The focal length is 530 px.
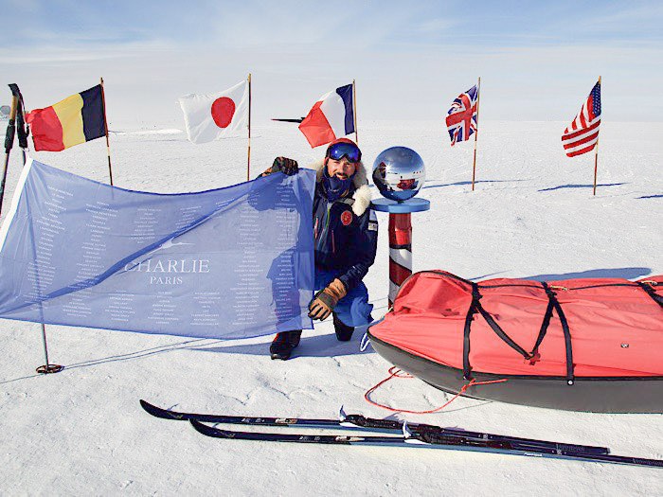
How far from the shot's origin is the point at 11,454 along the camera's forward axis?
106 inches

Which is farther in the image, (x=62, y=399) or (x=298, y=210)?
(x=298, y=210)

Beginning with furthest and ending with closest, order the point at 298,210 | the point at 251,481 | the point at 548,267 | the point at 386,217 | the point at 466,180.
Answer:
the point at 466,180 → the point at 386,217 → the point at 548,267 → the point at 298,210 → the point at 251,481

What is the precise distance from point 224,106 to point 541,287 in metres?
6.05

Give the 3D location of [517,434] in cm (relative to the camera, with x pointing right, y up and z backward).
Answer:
(99, -99, -284)

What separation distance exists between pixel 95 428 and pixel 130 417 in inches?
7.5

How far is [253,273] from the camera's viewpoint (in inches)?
147

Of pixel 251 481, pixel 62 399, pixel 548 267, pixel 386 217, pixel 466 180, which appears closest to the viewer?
pixel 251 481

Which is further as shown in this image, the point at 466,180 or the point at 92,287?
the point at 466,180

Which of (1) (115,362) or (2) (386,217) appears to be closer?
(1) (115,362)

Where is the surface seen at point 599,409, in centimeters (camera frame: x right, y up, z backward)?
(144, -87, -287)

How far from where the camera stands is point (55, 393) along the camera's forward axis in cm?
331

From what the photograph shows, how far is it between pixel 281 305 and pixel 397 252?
37.0 inches

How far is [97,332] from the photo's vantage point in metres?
4.29

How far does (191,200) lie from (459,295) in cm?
189

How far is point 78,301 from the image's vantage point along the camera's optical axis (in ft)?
11.3

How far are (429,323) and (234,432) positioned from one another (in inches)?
48.1

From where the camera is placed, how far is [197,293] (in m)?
3.65

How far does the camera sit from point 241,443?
2812 millimetres

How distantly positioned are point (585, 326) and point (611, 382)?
0.31 metres

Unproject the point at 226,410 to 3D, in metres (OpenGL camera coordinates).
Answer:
(-0.62, -0.95, -3.14)

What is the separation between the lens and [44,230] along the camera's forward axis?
3.37 meters

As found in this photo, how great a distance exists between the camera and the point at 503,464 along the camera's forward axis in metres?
2.60
